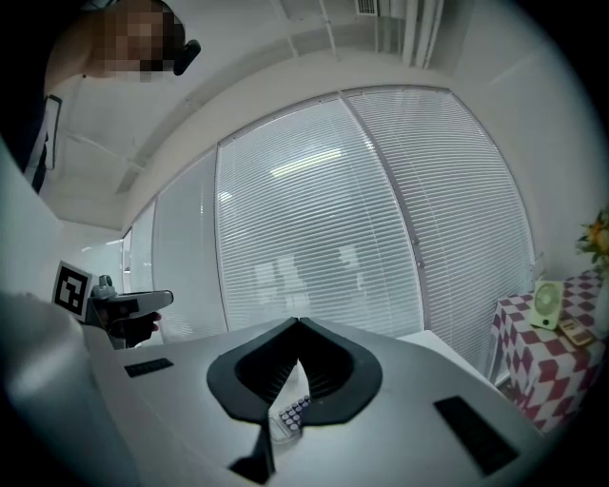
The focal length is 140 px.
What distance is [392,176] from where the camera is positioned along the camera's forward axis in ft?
1.98

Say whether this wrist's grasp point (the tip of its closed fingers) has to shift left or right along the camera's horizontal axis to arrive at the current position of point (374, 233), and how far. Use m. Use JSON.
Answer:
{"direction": "right", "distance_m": 0.327}

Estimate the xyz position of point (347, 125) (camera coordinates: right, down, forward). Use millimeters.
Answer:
(266, -708, 691)

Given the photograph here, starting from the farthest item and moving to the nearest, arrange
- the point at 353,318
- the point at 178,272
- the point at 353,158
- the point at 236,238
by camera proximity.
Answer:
the point at 178,272 → the point at 236,238 → the point at 353,158 → the point at 353,318

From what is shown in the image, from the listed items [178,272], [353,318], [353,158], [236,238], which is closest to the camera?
[353,318]

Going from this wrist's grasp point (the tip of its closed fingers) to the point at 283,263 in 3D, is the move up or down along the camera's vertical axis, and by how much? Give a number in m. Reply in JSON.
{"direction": "down", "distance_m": 0.043}

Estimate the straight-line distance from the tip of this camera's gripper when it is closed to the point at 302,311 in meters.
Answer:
0.60

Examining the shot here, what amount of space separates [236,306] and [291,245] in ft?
1.55

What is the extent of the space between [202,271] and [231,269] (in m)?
0.27

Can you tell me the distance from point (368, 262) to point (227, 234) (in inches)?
30.61

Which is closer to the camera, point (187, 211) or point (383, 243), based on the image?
point (383, 243)

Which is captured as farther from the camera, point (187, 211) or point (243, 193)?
point (187, 211)

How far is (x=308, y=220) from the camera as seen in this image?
68.7cm

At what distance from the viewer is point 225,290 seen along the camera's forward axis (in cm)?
76.5

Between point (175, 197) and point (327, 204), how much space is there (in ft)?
4.42

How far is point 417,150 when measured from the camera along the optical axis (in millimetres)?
573

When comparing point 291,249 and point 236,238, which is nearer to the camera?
point 291,249

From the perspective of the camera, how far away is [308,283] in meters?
0.65

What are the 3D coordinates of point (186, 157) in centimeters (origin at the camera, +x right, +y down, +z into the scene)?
(-111.4, -83.7, 103.7)

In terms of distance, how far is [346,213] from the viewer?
0.65m

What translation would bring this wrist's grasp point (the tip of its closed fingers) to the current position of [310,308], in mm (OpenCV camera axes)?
(43, 247, 529)

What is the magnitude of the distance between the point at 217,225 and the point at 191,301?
575 millimetres

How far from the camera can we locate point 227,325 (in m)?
0.73

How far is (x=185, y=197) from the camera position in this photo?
977 mm

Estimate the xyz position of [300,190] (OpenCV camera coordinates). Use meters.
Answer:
(-0.014, -0.277, 0.716)

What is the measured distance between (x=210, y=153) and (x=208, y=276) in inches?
38.73

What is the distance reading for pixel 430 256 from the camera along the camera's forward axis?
0.52 m
